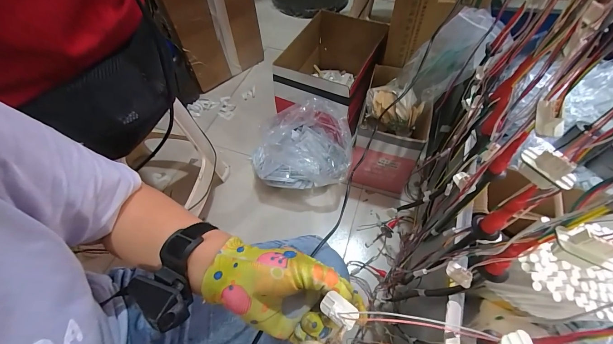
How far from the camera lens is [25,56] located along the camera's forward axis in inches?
12.14

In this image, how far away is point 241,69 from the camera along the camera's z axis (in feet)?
4.002

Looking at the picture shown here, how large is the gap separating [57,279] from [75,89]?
0.255 metres

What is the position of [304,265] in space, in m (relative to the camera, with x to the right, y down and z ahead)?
(-0.002, 0.085, 0.250)

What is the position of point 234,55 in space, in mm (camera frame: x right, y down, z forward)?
(-296, -480, 1140)

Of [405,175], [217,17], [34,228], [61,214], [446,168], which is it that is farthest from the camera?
[217,17]

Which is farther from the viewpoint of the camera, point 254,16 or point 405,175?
point 254,16

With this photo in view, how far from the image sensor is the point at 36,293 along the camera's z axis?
207mm

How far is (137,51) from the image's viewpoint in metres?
0.395

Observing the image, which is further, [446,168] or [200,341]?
[446,168]

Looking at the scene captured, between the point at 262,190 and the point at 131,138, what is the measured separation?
51.3cm

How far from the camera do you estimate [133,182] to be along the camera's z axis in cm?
31.4

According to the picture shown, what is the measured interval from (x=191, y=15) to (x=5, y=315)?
962 millimetres

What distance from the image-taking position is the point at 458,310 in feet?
1.320

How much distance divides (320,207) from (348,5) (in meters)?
1.372

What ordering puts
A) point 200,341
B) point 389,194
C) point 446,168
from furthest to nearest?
point 389,194 → point 446,168 → point 200,341

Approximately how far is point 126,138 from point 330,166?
0.544m

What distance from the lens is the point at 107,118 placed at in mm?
377

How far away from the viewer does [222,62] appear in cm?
112.9

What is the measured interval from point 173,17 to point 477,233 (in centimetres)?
102.4

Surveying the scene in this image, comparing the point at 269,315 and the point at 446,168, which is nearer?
the point at 269,315

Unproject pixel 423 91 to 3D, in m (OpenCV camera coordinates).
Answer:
(0.325, -0.223, 0.768)

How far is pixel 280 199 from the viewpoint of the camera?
34.29 inches
